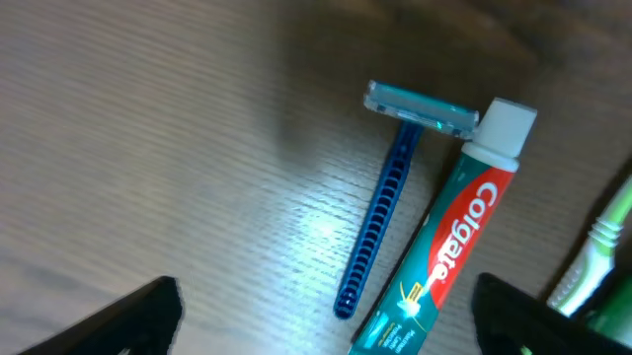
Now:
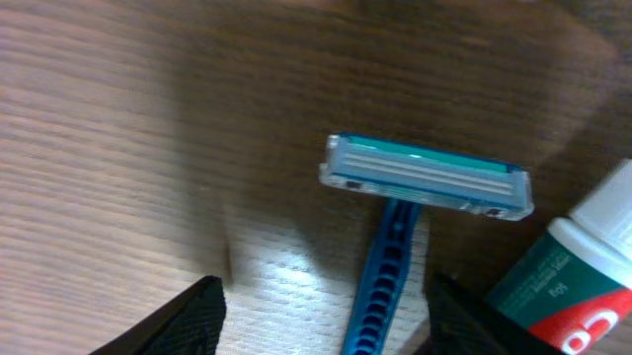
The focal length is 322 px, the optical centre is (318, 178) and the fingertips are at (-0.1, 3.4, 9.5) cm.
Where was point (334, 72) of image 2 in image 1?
[377, 54]
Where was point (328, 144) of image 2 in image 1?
[369, 85]
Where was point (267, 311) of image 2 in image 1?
[324, 192]
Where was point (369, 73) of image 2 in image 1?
[397, 56]
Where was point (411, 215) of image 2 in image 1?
[412, 140]
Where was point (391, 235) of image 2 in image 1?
[399, 153]
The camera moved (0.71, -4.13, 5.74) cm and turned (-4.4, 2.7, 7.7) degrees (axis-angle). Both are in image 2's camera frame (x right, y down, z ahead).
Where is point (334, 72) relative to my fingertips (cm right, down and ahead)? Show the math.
Same point in image 1: (377, 54)
Lens distortion: small
Without the rotation = (377, 54) rotated by (4.4, -2.7, -7.7) degrees = (344, 20)
Parallax in y = 20 - 72 = -52 px
Pixels from centre = 20 - 178 = -158 px
Depth = (focal length * move down - pixels from centre * move ahead) / parallax = (322 * (-4.13) - (-158) * 5.74) / (-52) = (-1329.86 - (-906.92)) / (-52) = -422.94 / (-52) = 8.1 cm
Right of the camera = (x - centre x) * depth / focal length = (334 - 318) * 8.1 / 322 = 0.4 cm
Down from the camera = (y - centre y) * depth / focal length = (72 - 178) * 8.1 / 322 = -2.7 cm
Offset = (right, down, depth) - fingertips = (0.4, -2.7, 8.1) - (-0.1, 3.4, 9.5) = (0.5, -6.1, -1.4) cm
Between the fingers? no
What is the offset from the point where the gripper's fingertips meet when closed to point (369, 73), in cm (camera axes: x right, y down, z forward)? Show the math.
Same point in image 1: (397, 56)
Lens distortion: small
Without the rotation = (397, 56) rotated by (4.4, -2.7, -7.7) degrees = (364, 19)
Parallax in y = 19 - 73 = -54 px
Pixels from centre = 19 - 178 = -159 px
Depth = (focal length * move down - pixels from centre * move ahead) / parallax = (322 * (-4.13) - (-159) * 5.74) / (-54) = (-1329.86 - (-912.66)) / (-54) = -417.2 / (-54) = 7.7 cm
Right of the camera = (x - centre x) * depth / focal length = (369 - 318) * 7.7 / 322 = 1.2 cm
Down from the camera = (y - centre y) * depth / focal length = (73 - 178) * 7.7 / 322 = -2.5 cm
Offset = (right, down, depth) - fingertips = (1.2, -2.5, 7.7) - (-0.1, 3.4, 9.5) = (1.3, -5.9, -1.8) cm
Between the fingers? no
